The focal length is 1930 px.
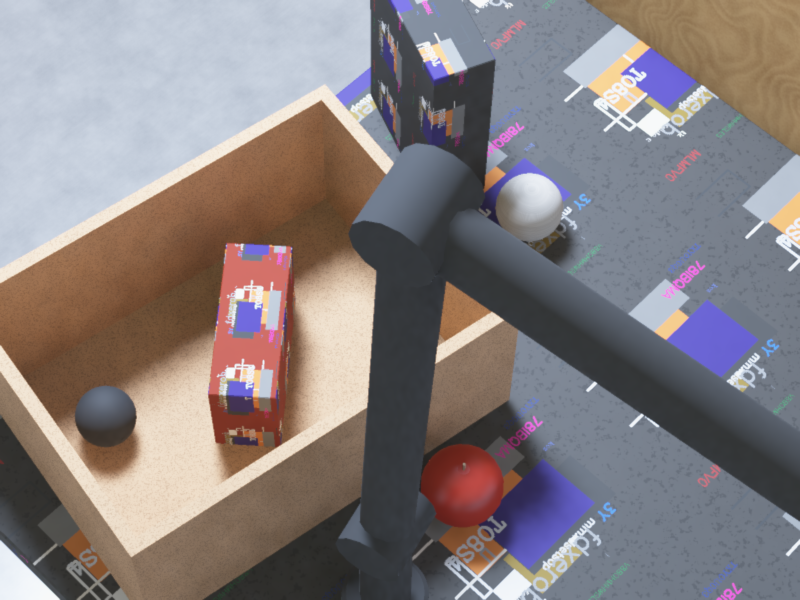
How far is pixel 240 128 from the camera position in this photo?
3.02 meters

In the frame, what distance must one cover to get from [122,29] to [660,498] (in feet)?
5.32

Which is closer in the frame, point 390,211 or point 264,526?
point 390,211

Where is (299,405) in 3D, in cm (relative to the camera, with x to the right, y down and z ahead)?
(-9.5, 10.0, 182.8)

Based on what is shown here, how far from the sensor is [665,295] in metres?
1.90

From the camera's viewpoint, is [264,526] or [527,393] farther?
[527,393]

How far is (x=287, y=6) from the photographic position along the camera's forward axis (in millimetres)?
3145

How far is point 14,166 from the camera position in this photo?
2.98 meters

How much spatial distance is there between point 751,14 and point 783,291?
27.4 cm

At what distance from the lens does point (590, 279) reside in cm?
190.6

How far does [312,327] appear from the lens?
1.87 m

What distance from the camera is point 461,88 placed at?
1.79m

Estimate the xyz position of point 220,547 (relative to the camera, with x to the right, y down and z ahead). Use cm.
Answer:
(-15.5, 21.4, 166.8)

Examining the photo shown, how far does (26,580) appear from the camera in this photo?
8.641 feet

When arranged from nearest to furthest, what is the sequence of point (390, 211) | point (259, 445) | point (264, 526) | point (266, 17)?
point (390, 211)
point (264, 526)
point (259, 445)
point (266, 17)

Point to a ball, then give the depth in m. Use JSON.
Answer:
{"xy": [529, 207], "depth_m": 1.875}

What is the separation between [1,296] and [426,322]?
606 mm

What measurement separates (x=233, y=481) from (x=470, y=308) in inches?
11.51
